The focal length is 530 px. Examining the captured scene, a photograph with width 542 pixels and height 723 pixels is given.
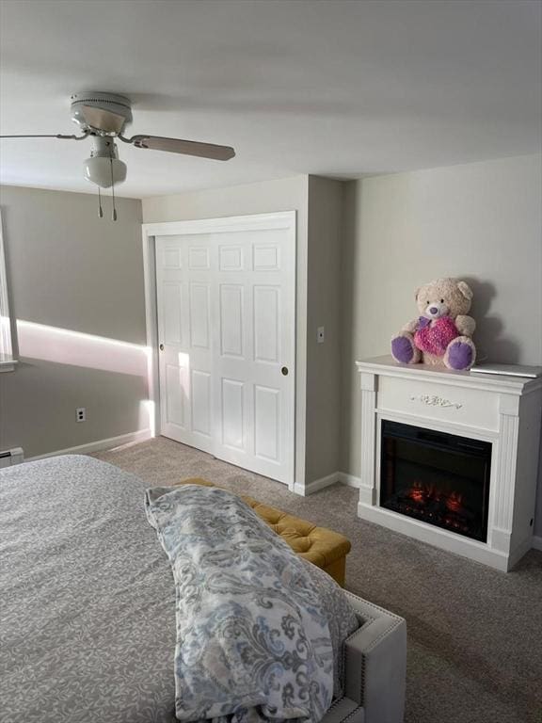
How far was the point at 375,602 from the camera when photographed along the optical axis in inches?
104

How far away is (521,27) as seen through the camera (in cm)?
137

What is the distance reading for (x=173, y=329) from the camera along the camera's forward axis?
4961 millimetres

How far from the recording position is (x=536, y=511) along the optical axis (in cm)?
313

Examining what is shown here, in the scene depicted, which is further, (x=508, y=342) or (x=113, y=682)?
(x=508, y=342)

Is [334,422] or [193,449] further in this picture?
[193,449]

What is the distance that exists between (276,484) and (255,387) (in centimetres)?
78

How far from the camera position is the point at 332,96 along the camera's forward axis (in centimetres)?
192

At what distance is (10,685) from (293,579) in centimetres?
73

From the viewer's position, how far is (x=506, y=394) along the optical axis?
9.14 feet

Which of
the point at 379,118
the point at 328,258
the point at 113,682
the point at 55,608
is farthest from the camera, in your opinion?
the point at 328,258

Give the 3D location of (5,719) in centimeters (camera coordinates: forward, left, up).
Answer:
(111, 56, -76)

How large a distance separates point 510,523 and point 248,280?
2.48 metres

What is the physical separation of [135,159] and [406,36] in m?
2.02

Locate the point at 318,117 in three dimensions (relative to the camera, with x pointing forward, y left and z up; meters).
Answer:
(2.18, -0.20, 1.01)

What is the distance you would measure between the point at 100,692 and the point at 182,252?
394 centimetres

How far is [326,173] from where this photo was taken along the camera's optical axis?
354 cm

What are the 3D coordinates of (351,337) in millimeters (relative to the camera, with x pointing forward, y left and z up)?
(3961, -606, 181)

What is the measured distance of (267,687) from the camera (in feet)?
3.95

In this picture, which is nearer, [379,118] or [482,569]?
[379,118]

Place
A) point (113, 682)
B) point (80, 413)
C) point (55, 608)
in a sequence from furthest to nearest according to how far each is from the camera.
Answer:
1. point (80, 413)
2. point (55, 608)
3. point (113, 682)

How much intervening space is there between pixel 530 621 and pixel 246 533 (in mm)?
1685

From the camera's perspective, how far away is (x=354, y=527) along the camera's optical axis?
3.41 m
